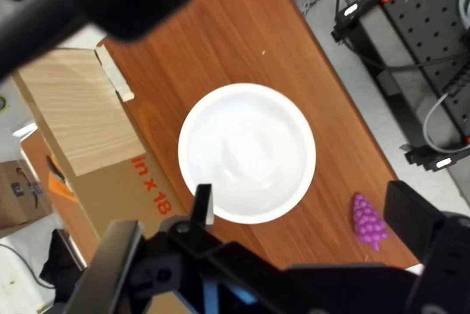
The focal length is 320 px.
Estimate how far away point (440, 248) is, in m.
0.093
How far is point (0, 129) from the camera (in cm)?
169.5
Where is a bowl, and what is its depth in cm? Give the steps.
Location: (249, 216)
Edges: (195, 104), (300, 200)
Apparent span = sqrt((300 - 195)**2 + (200 - 104)**2) = 142 px
True span ~ 21.8 cm
Depth = focal length * true span / apparent span = 320 * 21.8 / 142 = 49.1 cm
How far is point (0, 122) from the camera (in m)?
1.691
